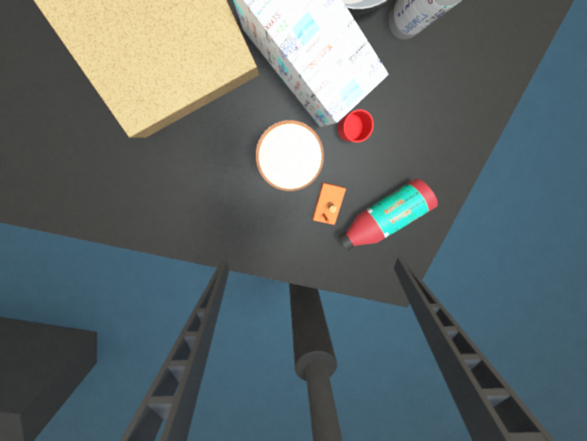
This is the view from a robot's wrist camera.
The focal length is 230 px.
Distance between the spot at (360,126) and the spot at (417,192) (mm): 128 millimeters
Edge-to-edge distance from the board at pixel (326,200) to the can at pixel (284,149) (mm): 36 millimeters
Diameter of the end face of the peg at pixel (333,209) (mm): 10 millimeters
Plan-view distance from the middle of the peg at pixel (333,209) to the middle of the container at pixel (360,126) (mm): 118 millimeters
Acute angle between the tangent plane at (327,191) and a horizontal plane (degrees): 0 degrees
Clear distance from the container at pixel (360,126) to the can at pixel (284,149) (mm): 44 millimeters
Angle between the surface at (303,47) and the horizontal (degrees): 0 degrees
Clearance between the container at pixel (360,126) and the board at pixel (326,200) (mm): 68 millimeters
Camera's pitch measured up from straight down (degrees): 20 degrees
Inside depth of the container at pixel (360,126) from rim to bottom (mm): 37 millimeters
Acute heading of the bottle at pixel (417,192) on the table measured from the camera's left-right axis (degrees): 34 degrees
